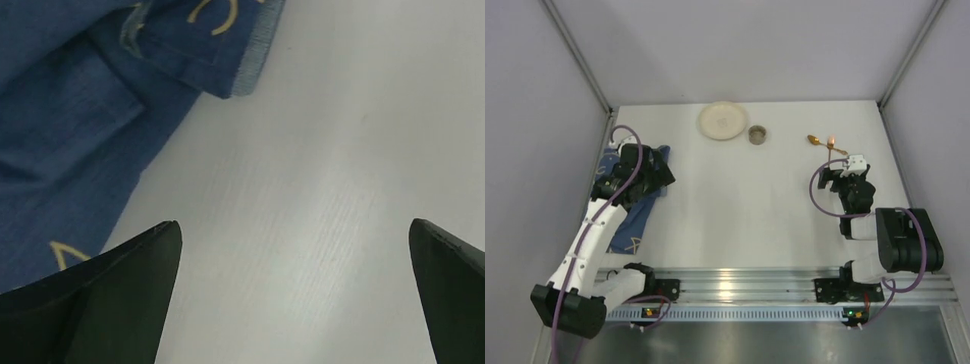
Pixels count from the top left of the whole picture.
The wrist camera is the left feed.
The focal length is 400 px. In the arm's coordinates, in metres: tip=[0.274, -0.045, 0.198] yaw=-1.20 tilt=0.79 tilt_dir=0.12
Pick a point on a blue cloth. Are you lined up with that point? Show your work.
Blue cloth: at (52, 87)
Going straight down, the gripper lands at: (242, 177)
Offset right in the image ≈ -0.134 m
Offset up in the image ≈ 0.070 m
Image right, in the arm's axes = (cos(yaw), sin(yaw)) = (cos(-1.20), sin(-1.20)) = (0.362, -0.932)
Image up, in the arm's axes = (-sin(yaw), cos(yaw)) = (0.932, 0.362)
Move = offset right × image right + offset up × image up = -0.134 × (0.362, -0.932) + 0.070 × (0.932, 0.362) = (0.017, 0.150) m
Target = tip + move = (0.274, -0.045) + (0.017, 0.150) = (0.291, 0.105) m
Length of the move = √(0.017² + 0.150²) = 0.151 m
Lined up (within 0.02 m)? 0.151 ≥ 0.02, so no
